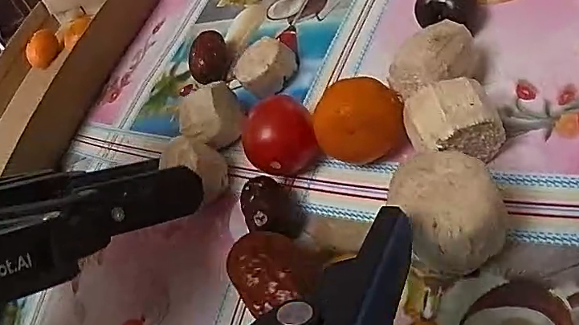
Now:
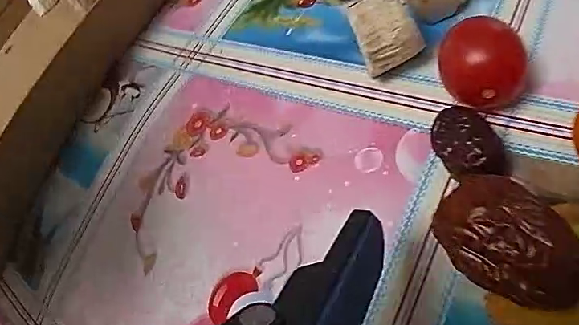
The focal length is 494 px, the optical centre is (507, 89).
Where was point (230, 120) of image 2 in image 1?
hidden
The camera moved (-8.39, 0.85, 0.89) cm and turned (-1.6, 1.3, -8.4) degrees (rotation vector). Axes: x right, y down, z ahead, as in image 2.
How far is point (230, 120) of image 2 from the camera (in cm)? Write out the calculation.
Same point in image 1: hidden, so can't triangulate
Depth by eye ≈ 17.2 cm
